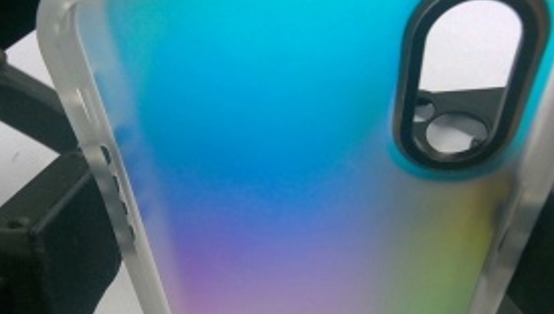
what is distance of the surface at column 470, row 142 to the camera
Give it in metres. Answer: It's about 0.234 metres away.
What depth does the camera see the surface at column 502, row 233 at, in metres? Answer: The depth is 0.082 metres.
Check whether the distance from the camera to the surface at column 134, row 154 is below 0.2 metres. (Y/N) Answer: Y
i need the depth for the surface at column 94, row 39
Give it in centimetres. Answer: Somewhere near 6.9 centimetres.
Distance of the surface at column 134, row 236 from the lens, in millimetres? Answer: Maybe 89 millimetres.
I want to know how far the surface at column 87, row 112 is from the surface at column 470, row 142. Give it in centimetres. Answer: Somewhere around 20.7 centimetres.
